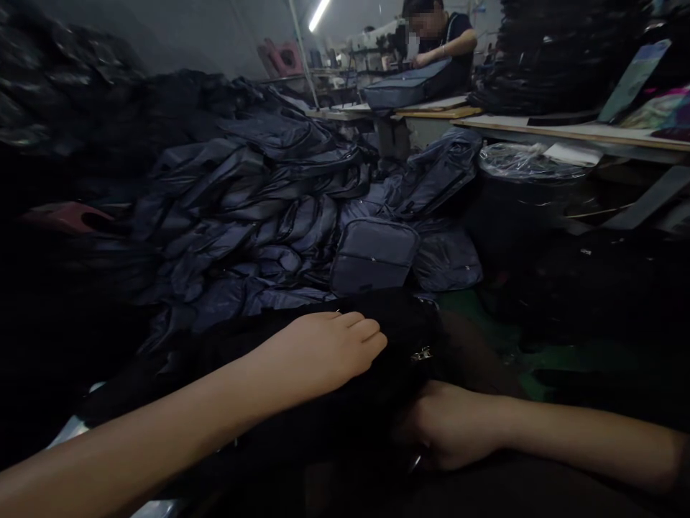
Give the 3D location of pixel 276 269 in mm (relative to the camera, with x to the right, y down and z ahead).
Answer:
(-319, 69, 1189)

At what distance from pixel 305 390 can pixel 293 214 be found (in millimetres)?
1152

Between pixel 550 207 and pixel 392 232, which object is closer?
pixel 550 207

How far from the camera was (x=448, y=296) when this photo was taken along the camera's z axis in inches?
39.85

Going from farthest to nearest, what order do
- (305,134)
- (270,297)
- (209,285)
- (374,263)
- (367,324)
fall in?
(209,285) → (305,134) → (270,297) → (374,263) → (367,324)

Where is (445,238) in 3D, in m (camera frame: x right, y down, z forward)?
(0.488, -0.133, 1.038)

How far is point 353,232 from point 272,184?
0.511 meters

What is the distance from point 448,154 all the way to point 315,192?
28.32 inches

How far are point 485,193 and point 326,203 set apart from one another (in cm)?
76.8

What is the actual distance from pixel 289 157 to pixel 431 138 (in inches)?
27.40

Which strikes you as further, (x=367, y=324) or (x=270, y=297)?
(x=270, y=297)

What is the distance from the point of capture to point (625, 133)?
1.550ft

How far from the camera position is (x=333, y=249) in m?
1.153

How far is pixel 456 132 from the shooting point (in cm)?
79.2

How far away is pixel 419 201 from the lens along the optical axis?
36.36 inches

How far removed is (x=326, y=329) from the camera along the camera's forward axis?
18.5 cm

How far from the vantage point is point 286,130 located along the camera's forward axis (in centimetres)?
121.4

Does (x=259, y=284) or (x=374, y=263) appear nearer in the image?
(x=374, y=263)

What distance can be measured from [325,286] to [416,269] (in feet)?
1.530

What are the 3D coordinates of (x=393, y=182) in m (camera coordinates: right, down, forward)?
(0.260, -0.543, 1.194)

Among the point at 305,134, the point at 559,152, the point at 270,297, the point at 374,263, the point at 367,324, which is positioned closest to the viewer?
the point at 367,324

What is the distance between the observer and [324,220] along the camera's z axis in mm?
1187

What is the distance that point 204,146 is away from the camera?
1.167m
